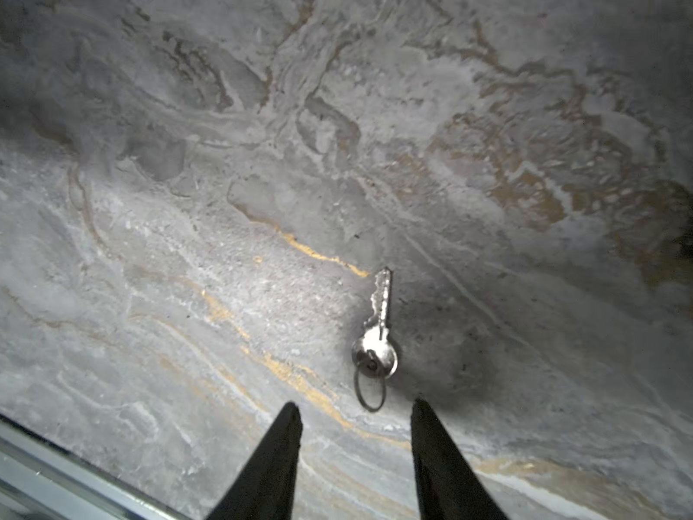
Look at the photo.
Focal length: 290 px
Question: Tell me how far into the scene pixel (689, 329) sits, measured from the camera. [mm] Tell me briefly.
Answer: From the lens, pixel (689, 329) is about 92 mm away.

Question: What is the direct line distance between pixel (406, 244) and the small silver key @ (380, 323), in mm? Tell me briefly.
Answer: Pixel (406, 244) and the small silver key @ (380, 323) are 32 mm apart.

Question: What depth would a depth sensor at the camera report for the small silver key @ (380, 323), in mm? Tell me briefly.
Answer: The range from the camera to the small silver key @ (380, 323) is 118 mm.

